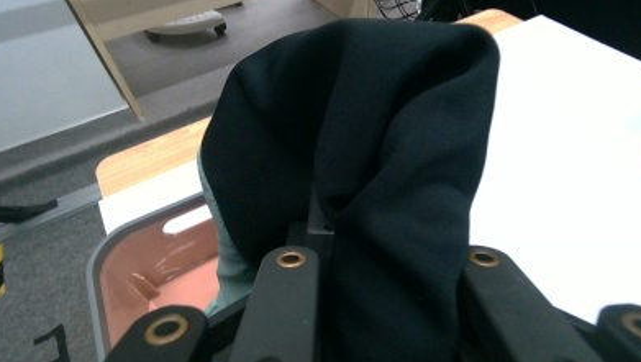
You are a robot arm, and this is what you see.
Q: Estimate how far from the lens point <479, 256> is.
A: 3.0 inches.
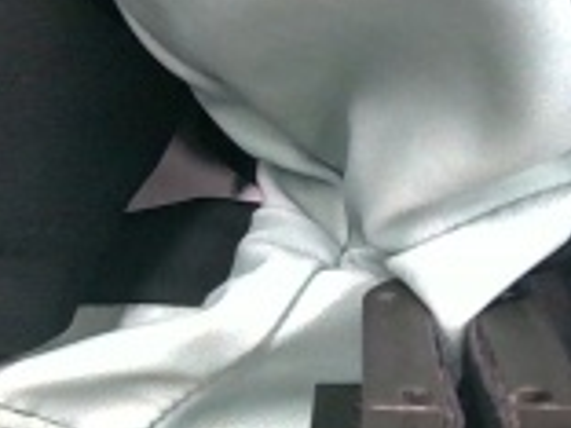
Q: Estimate how far from the lens point <75, 389> is.
A: 4.1 inches.
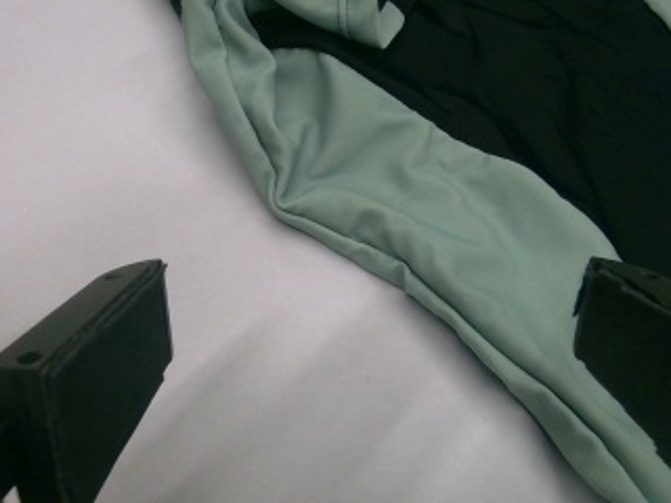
Q: Estimate how far from the lens point <518, 342> is.
A: 5.1 inches.
